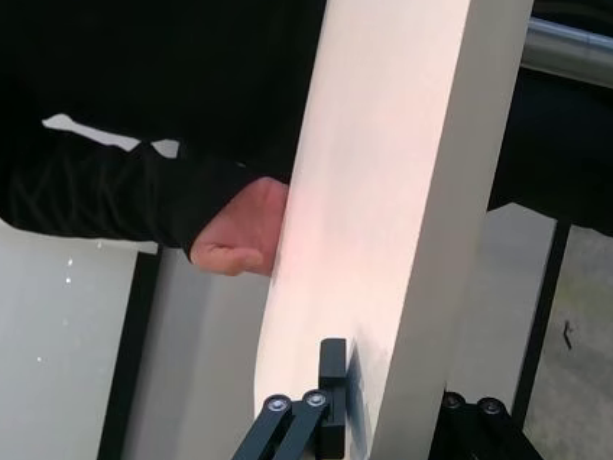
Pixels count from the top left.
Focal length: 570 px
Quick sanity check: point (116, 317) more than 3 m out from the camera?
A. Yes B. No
B
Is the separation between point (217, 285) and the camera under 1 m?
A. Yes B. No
B
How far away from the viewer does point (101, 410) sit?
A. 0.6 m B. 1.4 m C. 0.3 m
B
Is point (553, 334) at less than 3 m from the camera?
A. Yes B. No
A
